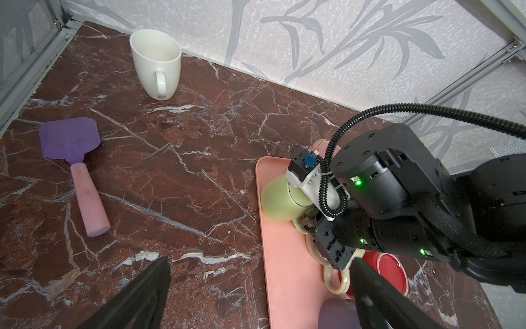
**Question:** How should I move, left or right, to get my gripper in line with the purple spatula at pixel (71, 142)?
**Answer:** left

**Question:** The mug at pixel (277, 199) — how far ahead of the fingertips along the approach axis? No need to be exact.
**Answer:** approximately 21 centimeters

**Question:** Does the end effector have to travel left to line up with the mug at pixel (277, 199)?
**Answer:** no

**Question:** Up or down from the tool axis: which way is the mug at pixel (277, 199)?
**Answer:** down

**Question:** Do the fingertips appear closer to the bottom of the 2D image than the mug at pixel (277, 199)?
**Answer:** yes

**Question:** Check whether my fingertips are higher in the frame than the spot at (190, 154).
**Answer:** no

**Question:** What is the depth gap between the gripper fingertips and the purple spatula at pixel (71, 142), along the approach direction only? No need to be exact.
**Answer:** approximately 21 centimeters

